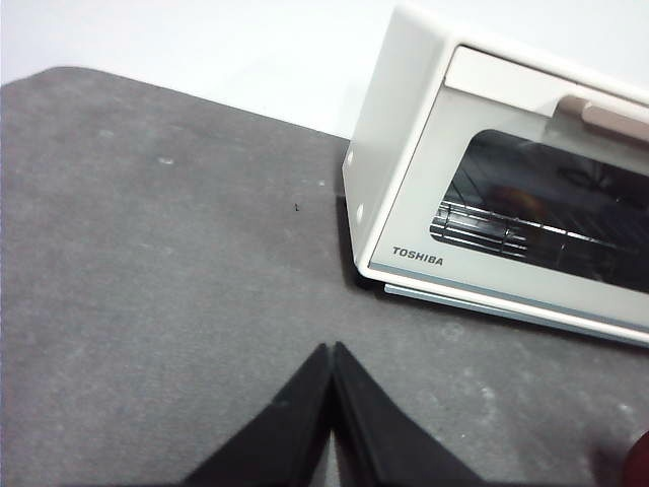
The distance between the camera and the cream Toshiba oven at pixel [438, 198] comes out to 323mm.
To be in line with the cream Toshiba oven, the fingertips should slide 74mm right.
